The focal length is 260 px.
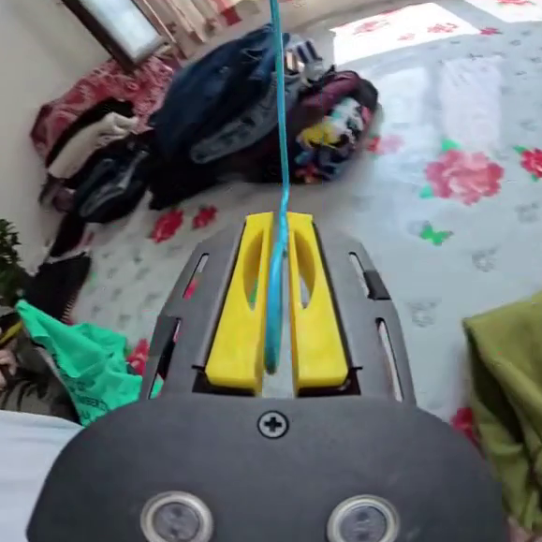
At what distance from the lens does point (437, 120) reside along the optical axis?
49.7cm

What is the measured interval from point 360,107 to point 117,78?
180.9 centimetres

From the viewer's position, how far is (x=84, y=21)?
91.2 centimetres

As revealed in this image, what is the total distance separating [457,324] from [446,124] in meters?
0.465

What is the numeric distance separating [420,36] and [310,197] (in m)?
0.955

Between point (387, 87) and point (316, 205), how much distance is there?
503 millimetres

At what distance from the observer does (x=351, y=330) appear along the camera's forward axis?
0.238ft

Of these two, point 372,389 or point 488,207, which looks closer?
point 372,389

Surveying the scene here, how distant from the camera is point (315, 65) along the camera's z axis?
1.481 ft

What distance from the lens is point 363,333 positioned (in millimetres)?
72

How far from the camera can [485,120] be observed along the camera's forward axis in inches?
16.77

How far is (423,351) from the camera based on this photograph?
0.339m

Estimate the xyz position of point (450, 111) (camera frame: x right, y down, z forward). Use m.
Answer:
(0.460, -0.372, 0.485)

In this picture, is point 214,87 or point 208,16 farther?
point 208,16

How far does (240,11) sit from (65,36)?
1480 millimetres

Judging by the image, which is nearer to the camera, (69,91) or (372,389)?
(372,389)

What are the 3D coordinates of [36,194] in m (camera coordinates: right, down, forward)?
(-1.657, -0.456, 1.341)

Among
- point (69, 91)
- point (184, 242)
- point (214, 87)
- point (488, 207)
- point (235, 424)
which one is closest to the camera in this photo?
point (235, 424)

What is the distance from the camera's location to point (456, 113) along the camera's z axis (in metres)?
0.474

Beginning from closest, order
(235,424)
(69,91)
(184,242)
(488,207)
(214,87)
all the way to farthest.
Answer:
(235,424) → (488,207) → (214,87) → (184,242) → (69,91)

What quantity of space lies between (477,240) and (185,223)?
2.446ft

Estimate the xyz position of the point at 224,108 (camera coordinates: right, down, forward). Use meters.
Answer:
(-0.102, -0.349, 0.490)

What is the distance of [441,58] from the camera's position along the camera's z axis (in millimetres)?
582
